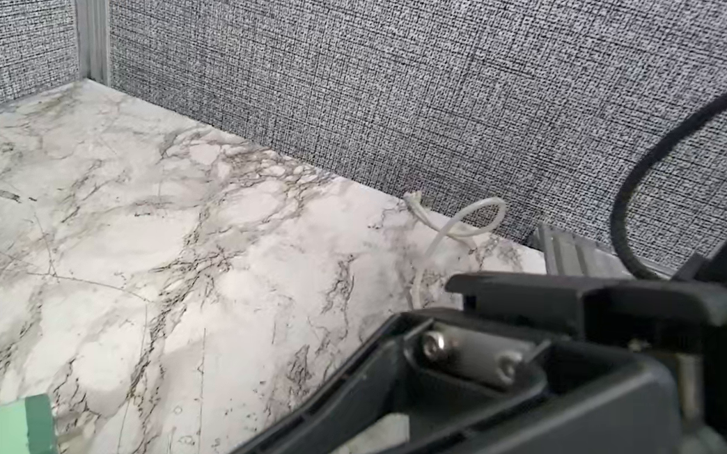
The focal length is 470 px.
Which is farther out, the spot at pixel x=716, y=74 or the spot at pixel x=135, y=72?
The spot at pixel x=135, y=72

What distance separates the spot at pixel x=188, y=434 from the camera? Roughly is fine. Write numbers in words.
Twenty-nine centimetres

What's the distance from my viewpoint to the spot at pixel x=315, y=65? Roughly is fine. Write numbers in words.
Sixty-six centimetres

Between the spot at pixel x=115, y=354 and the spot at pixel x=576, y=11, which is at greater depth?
The spot at pixel x=576, y=11

